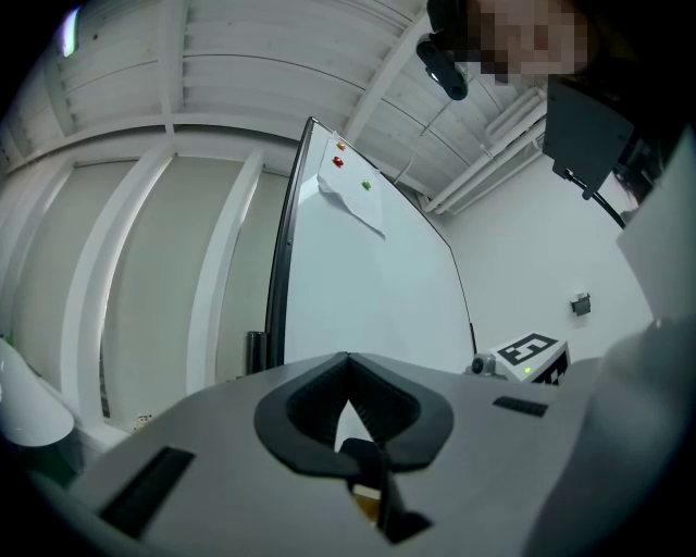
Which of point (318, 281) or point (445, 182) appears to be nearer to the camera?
point (318, 281)

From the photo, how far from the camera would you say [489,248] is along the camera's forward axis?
1.495 metres

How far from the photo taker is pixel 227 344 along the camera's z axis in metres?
0.764

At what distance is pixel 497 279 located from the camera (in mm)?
1382

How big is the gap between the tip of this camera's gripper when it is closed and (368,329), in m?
0.162

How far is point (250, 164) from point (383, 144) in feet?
4.270

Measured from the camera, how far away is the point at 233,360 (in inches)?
29.49

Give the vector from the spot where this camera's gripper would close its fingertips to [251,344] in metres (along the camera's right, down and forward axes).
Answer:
(-0.098, 0.012, 0.026)

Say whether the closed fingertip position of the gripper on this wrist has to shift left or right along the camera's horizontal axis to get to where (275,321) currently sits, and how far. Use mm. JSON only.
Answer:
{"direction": "left", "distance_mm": 86}

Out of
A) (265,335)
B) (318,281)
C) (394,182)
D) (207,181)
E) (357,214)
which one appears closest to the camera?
(265,335)

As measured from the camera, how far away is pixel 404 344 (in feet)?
1.068

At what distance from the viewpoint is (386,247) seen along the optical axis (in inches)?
15.54

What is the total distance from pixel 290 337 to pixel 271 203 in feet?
4.474

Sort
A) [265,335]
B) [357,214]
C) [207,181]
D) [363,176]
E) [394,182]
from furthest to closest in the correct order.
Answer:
[394,182] > [207,181] > [363,176] > [357,214] > [265,335]

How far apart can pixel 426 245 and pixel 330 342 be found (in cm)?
63.1

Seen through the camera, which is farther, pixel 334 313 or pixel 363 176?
pixel 363 176

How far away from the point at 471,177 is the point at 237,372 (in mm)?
2714

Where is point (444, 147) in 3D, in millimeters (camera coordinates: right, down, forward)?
(1089, -1436, 1396)

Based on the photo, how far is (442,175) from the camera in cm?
174.4

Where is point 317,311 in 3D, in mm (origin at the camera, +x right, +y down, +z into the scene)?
(-40, 48, 212)

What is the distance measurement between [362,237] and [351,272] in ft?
0.312

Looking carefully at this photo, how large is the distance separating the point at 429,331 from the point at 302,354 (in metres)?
0.392

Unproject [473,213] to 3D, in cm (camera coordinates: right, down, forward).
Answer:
(160.6, -78.4, 170.5)

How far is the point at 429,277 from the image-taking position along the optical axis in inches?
22.01

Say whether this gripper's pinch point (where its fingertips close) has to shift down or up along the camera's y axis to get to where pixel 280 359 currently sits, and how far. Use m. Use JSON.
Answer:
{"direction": "down", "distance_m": 0.036}

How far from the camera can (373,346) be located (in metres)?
0.262

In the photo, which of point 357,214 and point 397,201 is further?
point 397,201
